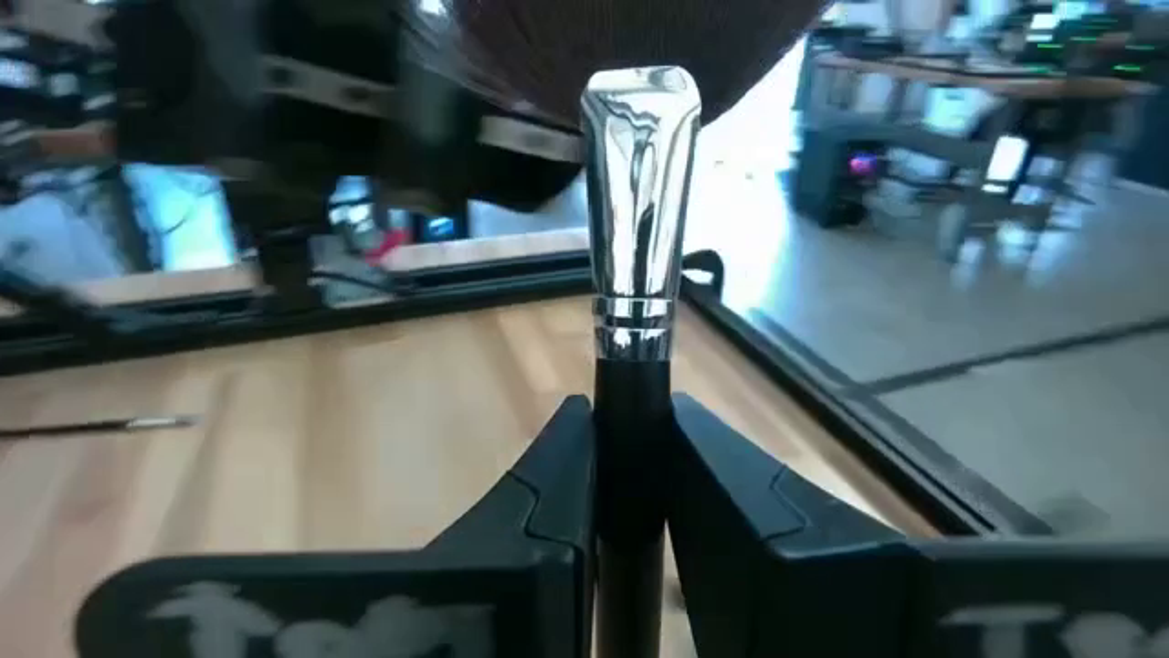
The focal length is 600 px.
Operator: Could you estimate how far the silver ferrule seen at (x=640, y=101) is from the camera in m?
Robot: Approx. 0.08m.
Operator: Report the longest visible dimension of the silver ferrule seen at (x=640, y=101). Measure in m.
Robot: Approx. 0.04m.
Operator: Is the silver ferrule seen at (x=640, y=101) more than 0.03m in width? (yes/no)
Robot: No.
